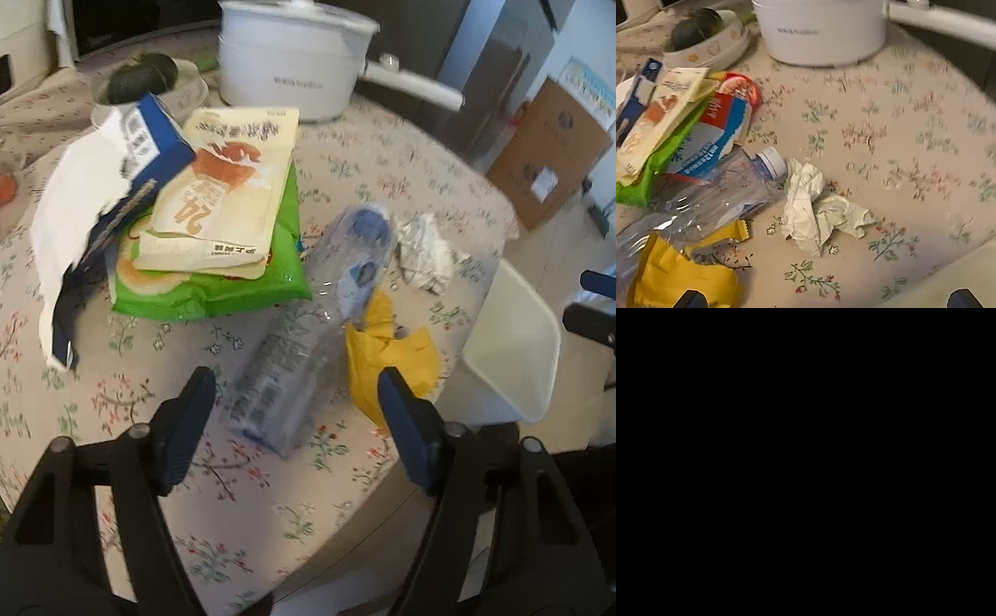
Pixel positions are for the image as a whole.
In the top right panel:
Operator: depth from camera for the squash at x=706, y=32
Robot: 45.2 centimeters
Operator: quick q: the white electric pot at x=822, y=9 under 50 centimeters from the cam? Yes or no?
Robot: yes
Operator: If I'm looking through this camera, how far away is the crumpled white paper at x=817, y=209?
Robot: 24.8 centimeters
